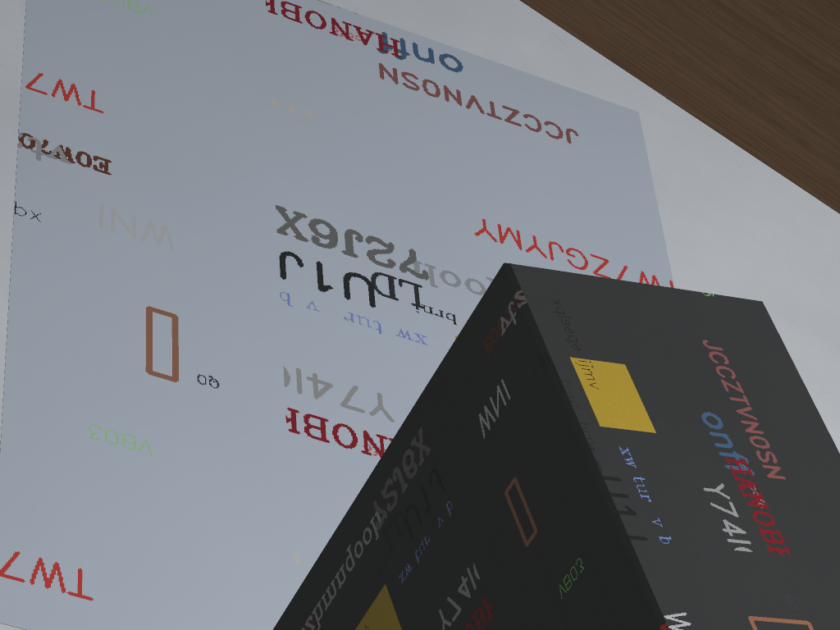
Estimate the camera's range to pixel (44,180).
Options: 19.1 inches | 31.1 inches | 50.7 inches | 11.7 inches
31.1 inches
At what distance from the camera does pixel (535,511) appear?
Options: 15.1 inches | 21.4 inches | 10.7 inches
21.4 inches
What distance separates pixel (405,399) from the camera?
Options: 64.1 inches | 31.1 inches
31.1 inches
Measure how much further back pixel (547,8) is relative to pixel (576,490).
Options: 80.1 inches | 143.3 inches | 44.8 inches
80.1 inches
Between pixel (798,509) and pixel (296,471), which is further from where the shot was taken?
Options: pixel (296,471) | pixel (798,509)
pixel (296,471)
